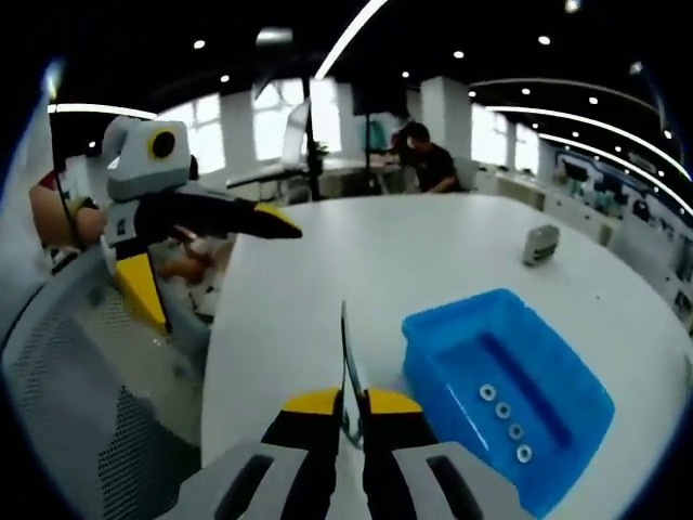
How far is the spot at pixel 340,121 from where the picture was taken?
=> approximately 347.6 cm
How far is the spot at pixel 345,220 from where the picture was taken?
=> approximately 52.1 cm
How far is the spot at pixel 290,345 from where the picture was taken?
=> approximately 21.0 cm
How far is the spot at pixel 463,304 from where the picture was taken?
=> approximately 17.4 cm
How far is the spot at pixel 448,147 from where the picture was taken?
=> approximately 301.7 cm
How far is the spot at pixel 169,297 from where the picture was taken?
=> approximately 18.7 cm
